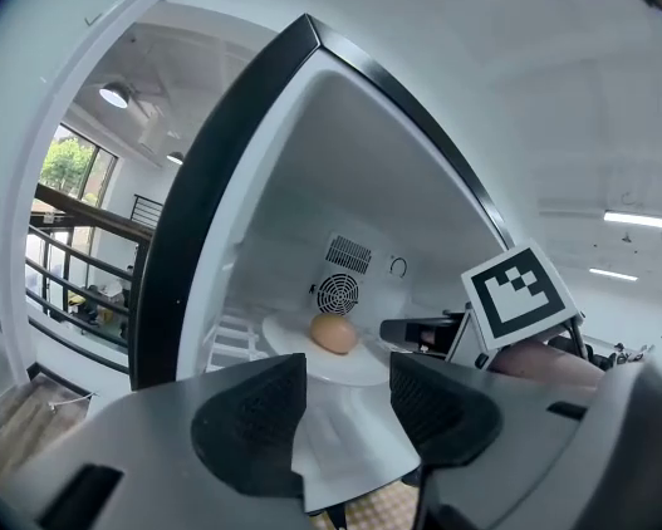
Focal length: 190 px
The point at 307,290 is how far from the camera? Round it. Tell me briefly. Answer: The point at 307,290 has a depth from the camera of 13 in.
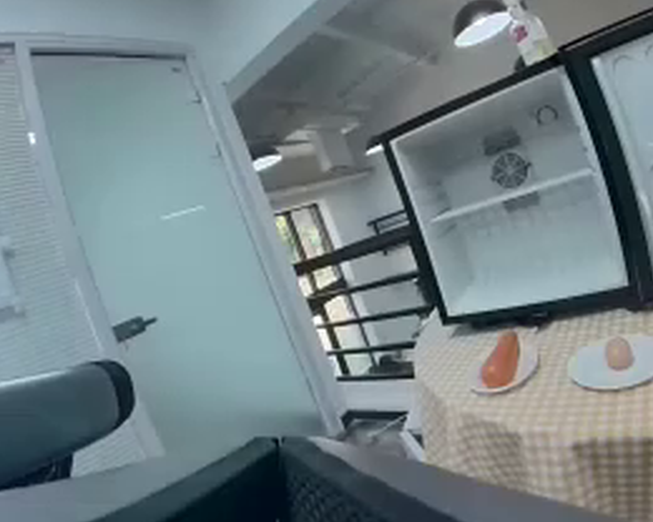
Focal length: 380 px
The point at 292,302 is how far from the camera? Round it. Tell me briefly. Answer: The point at 292,302 has a depth from the camera of 83 in.
